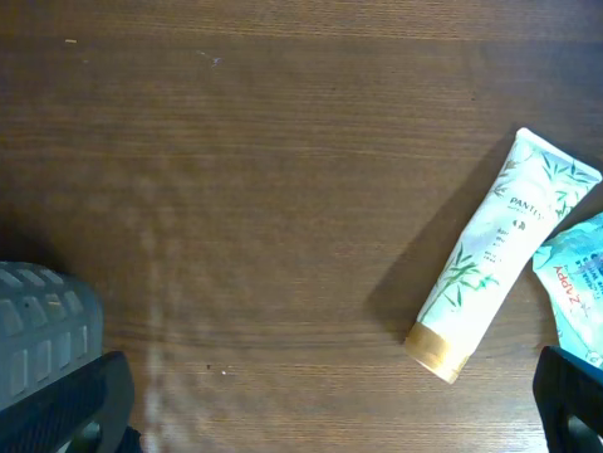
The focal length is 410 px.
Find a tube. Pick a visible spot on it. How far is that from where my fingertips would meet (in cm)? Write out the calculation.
Where the fingertips would meet: pixel (332, 372), depth ≈ 9.5 cm
Tube: pixel (543, 183), depth ≈ 32.8 cm
Ahead = object depth - fingertip depth = 32.8 - 9.5 = 23.3 cm
Right of the fingertips ≈ 16.7 cm
Down from the fingertips ≈ -7.0 cm
Distance = √(ahead² + right² + down²) = √(23.3² + 16.7² + (-7.0)²) = 29.5 cm
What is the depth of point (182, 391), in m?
0.347
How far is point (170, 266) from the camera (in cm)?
34.9
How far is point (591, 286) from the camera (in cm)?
32.4
